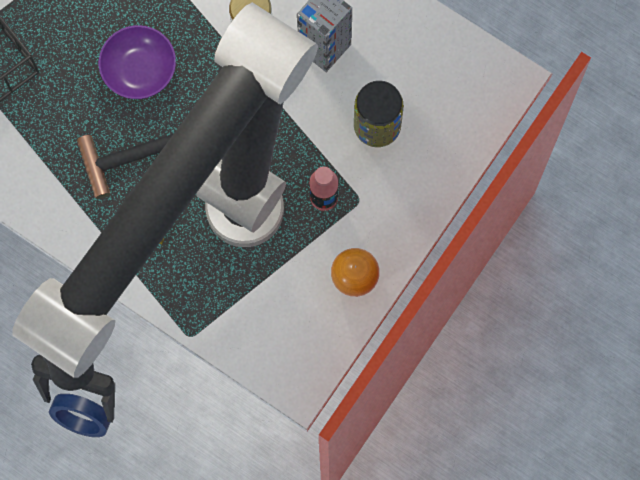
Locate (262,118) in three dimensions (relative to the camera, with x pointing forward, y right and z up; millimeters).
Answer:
(2742, -86, 181)

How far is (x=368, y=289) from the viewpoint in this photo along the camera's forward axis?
10.193ft

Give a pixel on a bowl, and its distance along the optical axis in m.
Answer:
(137, 62), 3.251 m

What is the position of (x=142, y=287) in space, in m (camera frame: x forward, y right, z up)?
(3.163, -0.305, -0.082)

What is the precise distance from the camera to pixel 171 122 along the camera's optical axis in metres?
3.23

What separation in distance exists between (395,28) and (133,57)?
1.533 feet

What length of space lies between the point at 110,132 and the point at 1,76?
0.699 feet

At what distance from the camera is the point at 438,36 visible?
10.714 ft

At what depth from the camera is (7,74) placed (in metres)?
3.16

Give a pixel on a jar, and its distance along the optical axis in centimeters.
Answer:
(378, 114), 309.1 centimeters

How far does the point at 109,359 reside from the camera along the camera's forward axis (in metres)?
3.89

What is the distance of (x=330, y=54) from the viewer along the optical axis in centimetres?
318.1

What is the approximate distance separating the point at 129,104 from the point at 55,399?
0.58 metres

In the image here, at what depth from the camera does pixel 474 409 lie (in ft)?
12.66

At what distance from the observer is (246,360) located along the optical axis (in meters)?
3.13

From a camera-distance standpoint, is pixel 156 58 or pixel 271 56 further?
pixel 156 58

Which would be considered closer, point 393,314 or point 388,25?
point 388,25

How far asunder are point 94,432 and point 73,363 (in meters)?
0.36

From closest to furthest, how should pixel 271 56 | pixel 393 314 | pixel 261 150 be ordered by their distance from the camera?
pixel 271 56, pixel 261 150, pixel 393 314
